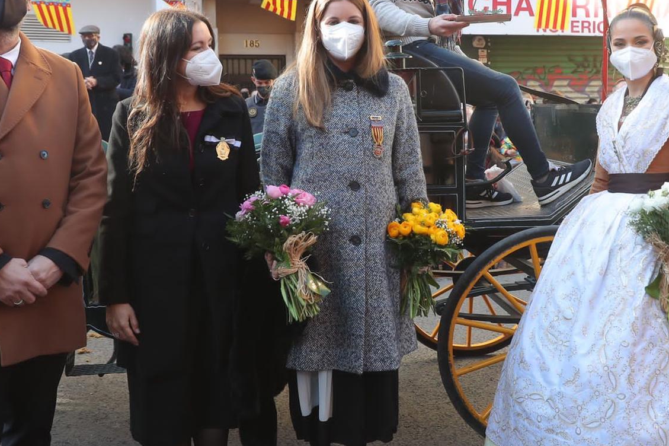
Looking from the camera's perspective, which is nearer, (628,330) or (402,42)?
(628,330)

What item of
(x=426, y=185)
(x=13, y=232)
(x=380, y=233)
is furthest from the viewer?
(x=426, y=185)

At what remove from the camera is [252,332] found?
311cm

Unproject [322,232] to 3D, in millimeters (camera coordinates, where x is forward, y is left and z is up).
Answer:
(2953, 40, -31)

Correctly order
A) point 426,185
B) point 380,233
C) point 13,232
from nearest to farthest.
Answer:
1. point 13,232
2. point 380,233
3. point 426,185

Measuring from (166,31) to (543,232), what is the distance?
75.0 inches

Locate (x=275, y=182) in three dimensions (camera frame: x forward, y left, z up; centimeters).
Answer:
(318, 22, 16)

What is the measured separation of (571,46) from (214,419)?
13782 millimetres

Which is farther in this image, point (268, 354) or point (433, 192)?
point (433, 192)

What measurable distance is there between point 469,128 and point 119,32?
12.0 m

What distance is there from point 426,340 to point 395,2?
6.08 ft

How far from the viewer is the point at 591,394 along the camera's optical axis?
2884 mm

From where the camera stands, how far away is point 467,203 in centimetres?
457

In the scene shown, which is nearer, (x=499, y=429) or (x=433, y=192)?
(x=499, y=429)

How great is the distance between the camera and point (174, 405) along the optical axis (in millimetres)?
2938

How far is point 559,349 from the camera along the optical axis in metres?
3.03

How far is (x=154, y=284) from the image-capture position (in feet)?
9.55

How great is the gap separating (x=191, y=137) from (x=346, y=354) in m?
0.99

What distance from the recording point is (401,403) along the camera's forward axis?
4.49m

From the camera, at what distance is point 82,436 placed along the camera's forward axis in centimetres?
415

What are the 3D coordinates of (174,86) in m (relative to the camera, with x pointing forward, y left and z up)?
(2.94, 0.56, 0.48)

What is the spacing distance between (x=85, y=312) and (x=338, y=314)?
0.91 metres

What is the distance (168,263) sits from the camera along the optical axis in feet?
9.56
